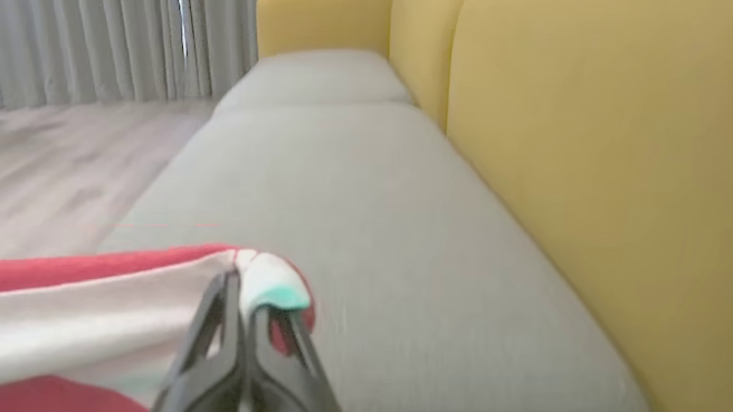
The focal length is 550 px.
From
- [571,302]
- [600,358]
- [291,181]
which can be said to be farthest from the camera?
[291,181]

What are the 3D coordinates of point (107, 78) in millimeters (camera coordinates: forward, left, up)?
(3339, 1646, 835)

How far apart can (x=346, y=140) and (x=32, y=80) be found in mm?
3168

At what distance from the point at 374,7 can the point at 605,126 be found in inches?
79.01

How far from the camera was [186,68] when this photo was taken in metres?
3.37

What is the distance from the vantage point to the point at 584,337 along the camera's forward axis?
1.664ft

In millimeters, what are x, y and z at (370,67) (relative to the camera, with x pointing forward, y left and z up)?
(1979, -5, 475)

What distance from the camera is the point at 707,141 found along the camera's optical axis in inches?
18.43

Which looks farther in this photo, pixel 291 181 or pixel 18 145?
pixel 18 145

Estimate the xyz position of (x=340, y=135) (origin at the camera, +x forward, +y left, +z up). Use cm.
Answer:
(105.6, 5.2, 13.1)

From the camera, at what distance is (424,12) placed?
5.442 ft

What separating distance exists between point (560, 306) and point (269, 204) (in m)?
0.35

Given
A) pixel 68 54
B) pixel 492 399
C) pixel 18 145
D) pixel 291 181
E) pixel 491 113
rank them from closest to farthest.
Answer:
pixel 492 399 < pixel 291 181 < pixel 491 113 < pixel 18 145 < pixel 68 54

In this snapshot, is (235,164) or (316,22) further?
(316,22)

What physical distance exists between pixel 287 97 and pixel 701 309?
118.6cm

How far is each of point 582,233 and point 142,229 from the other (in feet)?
1.66

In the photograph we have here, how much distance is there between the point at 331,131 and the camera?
3.576ft

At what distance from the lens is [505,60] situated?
97.9 cm

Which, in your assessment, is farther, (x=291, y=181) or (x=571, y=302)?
(x=291, y=181)

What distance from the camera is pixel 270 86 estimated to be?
5.556 feet

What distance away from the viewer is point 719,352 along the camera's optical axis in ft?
1.45

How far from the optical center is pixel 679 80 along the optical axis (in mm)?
509

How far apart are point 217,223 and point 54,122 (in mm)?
2788
